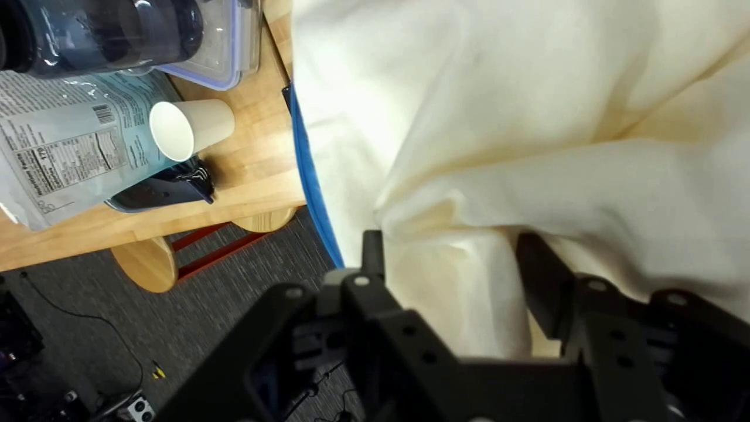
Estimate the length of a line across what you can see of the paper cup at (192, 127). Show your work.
Actual size ≈ 7.2 cm
Edges: (191, 101), (193, 153)
Size in the image = √((193 - 191)² + (153 - 101)²) = 52 px
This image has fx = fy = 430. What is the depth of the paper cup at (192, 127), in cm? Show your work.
Distance = focal length × actual size / size in the image = 430 × 7.2 / 52 = 59.5 cm
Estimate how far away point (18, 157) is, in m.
0.471
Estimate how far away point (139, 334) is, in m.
3.652
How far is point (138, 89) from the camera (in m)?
0.609
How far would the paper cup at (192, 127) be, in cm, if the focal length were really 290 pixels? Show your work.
Distance = focal length × actual size / size in the image = 290 × 7.2 / 52 = 40.2 cm
